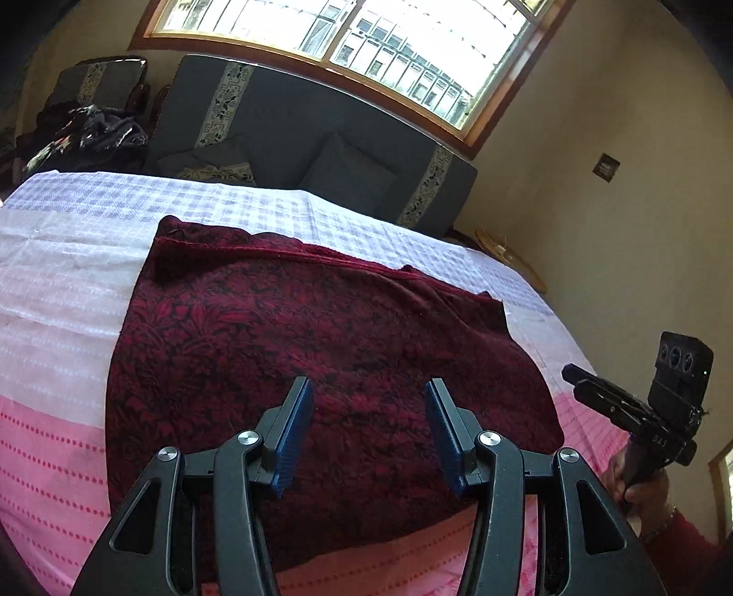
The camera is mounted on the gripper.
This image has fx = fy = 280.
(1) Estimate the camera's range to pixel (465, 362). Give it in metres. Roughly is fine. Reply in plain English.
Solution: Relative to the camera, pixel (465, 362) sits at a depth of 0.26 meters.
(2) Estimate the camera's range to pixel (504, 87). Give it in metres. Roughly is fine. Reply in plain English.
Solution: Relative to the camera, pixel (504, 87) sits at a depth of 1.18 meters.
(3) Estimate the camera's range to pixel (390, 219). Give it in metres. Roughly is fine. Reply in plain English.
Solution: Relative to the camera, pixel (390, 219) sits at a depth of 1.36 meters.
(4) Estimate the camera's range to pixel (375, 181). Give it in metres. Roughly is fine. Reply in plain English.
Solution: Relative to the camera, pixel (375, 181) sits at a depth of 1.11 meters.
(5) Estimate the camera's range to pixel (554, 255). Give it in metres. Roughly is fine. Reply in plain English.
Solution: Relative to the camera, pixel (554, 255) sits at a depth of 1.62 meters.
(6) Estimate the camera's range to pixel (521, 415). Give it in metres. Roughly is fine. Reply in plain English.
Solution: Relative to the camera, pixel (521, 415) sits at a depth of 0.26 meters.
(7) Please report the distance between the lens and pixel (270, 366). Give it in metres. Roughly is fine. Reply in plain English.
Solution: Looking through the camera, pixel (270, 366) is about 0.16 meters away.
